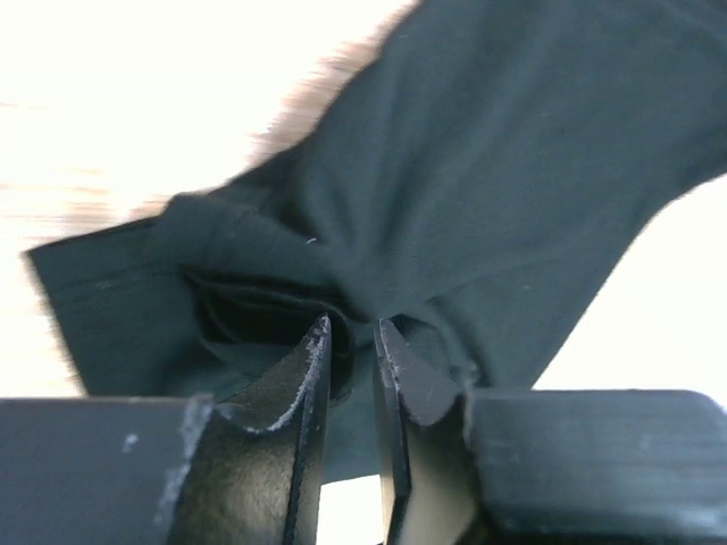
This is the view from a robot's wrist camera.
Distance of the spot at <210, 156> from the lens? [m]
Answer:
0.174
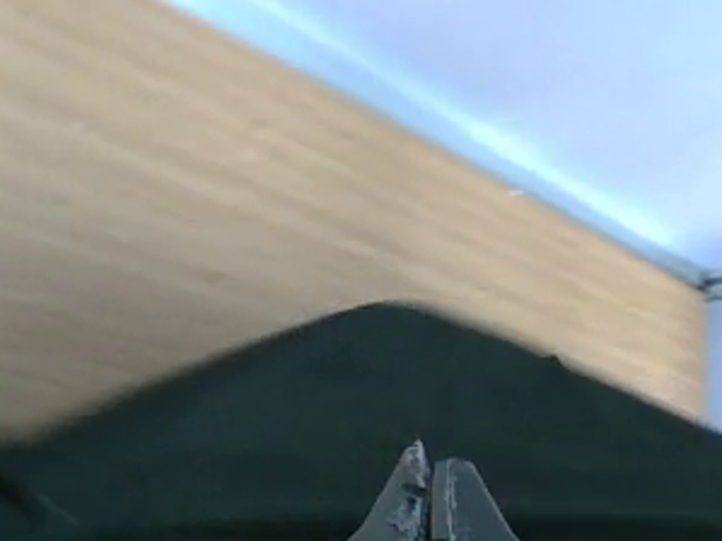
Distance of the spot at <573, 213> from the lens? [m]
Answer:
0.875
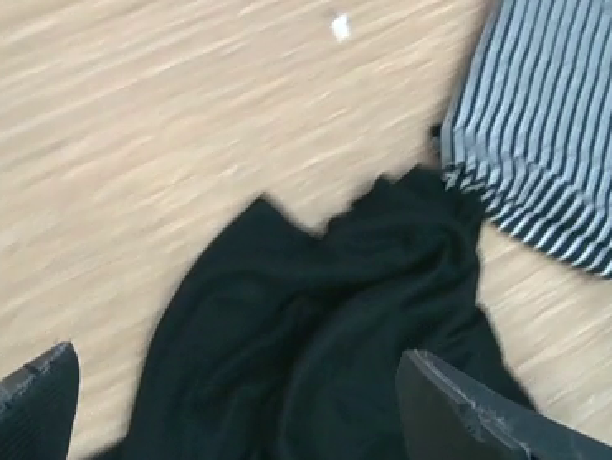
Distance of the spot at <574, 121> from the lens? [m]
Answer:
0.491
